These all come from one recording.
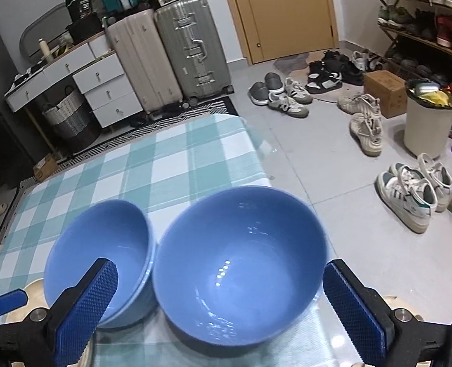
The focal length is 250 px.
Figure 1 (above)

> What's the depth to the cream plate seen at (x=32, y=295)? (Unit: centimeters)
32.8 centimeters
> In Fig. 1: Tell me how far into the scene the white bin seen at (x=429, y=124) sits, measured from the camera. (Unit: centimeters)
79.3 centimeters
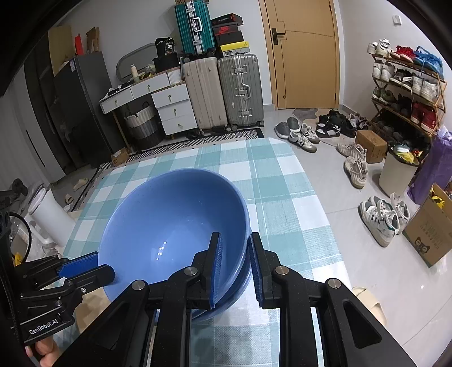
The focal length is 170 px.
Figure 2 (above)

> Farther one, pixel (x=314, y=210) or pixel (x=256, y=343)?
Pixel (x=314, y=210)
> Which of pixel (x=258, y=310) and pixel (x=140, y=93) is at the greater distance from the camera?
Pixel (x=140, y=93)
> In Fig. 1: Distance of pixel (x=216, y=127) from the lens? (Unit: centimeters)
59.9 centimeters
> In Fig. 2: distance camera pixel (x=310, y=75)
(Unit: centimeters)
168.6 centimeters
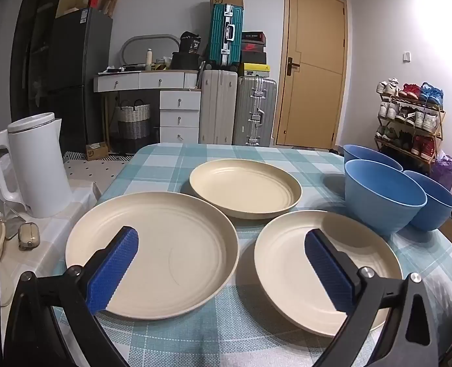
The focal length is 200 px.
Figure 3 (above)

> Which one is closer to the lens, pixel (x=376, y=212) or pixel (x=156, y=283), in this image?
Pixel (x=156, y=283)
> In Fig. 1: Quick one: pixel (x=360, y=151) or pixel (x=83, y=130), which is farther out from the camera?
Pixel (x=83, y=130)
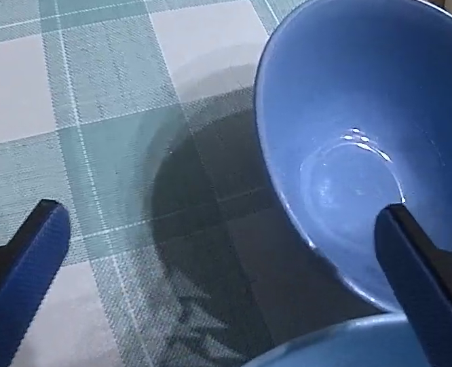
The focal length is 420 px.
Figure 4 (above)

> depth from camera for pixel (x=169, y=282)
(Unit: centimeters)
23.2 centimeters
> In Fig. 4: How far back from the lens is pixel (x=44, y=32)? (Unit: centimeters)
26.8 centimeters
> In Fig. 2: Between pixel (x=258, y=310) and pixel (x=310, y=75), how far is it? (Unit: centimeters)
245.3 centimeters
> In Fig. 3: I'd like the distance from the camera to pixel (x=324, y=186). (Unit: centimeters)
49.4 centimeters
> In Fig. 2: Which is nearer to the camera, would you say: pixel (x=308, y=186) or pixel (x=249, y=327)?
Pixel (x=249, y=327)
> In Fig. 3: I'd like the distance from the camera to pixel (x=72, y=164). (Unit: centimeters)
164.0 centimeters
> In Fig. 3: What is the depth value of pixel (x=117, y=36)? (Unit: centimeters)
178.6 centimeters
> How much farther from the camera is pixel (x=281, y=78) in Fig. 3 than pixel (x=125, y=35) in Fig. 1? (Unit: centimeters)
100.1 centimeters
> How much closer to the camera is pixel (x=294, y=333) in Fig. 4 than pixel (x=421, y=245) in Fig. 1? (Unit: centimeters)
44.4 centimeters
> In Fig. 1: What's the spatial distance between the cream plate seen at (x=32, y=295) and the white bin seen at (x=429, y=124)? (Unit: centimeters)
138.0 centimeters
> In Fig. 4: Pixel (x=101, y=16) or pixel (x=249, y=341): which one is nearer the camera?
Pixel (x=249, y=341)
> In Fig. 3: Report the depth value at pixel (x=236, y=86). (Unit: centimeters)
182.0 centimeters
